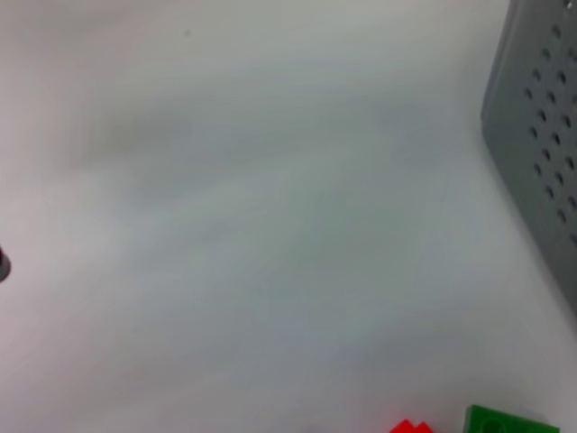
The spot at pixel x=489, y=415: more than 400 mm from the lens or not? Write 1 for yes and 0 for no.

0

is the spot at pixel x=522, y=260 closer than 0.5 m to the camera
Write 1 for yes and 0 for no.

1

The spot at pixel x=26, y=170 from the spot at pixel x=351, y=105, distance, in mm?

169 mm

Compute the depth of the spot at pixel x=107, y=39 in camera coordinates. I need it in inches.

12.5 in

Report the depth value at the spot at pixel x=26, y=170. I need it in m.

0.281 m

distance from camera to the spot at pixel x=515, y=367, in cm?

21.8 cm

